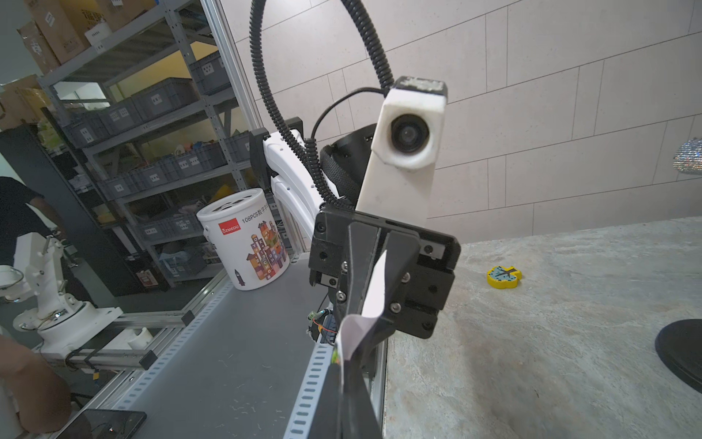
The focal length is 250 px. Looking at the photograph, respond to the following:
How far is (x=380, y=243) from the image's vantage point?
0.156 m

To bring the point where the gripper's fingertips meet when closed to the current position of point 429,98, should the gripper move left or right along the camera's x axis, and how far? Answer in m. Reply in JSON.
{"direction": "right", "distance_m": 0.048}

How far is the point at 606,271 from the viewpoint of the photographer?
16.73 inches

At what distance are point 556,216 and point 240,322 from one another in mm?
796

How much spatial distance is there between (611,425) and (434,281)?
0.293 m

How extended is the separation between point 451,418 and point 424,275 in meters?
0.250

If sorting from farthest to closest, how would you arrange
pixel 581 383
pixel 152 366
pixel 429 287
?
1. pixel 152 366
2. pixel 581 383
3. pixel 429 287

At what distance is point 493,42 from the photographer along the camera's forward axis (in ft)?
1.602

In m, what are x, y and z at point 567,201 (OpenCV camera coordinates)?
(0.529, -0.070, 0.570)

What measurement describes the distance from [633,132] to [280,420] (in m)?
0.817

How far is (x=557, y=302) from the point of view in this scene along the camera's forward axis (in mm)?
402

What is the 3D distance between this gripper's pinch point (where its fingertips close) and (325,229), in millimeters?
100

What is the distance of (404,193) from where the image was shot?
0.159 meters

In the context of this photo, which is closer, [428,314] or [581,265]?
[428,314]

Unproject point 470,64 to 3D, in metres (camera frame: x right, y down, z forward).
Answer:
(0.271, -0.328, 0.512)

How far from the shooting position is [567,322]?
37.1 cm

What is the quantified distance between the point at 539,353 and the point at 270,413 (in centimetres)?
40.2

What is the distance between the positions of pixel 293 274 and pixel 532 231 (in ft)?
2.092

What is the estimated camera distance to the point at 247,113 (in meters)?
0.650

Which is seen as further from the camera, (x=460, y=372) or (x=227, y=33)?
(x=227, y=33)

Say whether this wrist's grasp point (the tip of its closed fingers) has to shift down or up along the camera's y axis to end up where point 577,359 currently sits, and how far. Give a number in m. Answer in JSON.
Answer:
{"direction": "down", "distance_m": 0.104}

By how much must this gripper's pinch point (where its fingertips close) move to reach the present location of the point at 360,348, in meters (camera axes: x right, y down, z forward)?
(0.007, -0.009, 0.001)

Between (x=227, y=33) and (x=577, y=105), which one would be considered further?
(x=227, y=33)

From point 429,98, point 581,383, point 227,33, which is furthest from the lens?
point 227,33

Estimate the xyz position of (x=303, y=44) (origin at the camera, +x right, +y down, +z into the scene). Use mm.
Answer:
(-87, -412, 575)

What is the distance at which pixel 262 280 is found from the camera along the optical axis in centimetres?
68.9

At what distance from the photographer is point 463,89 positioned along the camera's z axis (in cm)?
53.3
